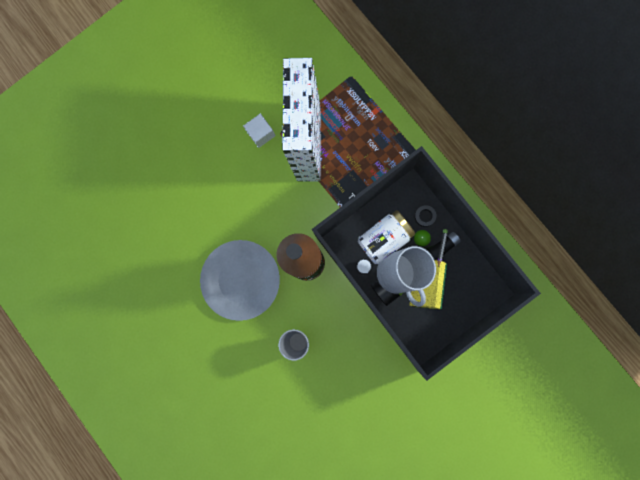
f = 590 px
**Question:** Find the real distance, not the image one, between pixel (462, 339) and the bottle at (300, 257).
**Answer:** 0.44 m

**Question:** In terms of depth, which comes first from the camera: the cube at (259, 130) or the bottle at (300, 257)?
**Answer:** the bottle

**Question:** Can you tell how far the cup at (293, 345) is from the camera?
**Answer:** 1.41 m

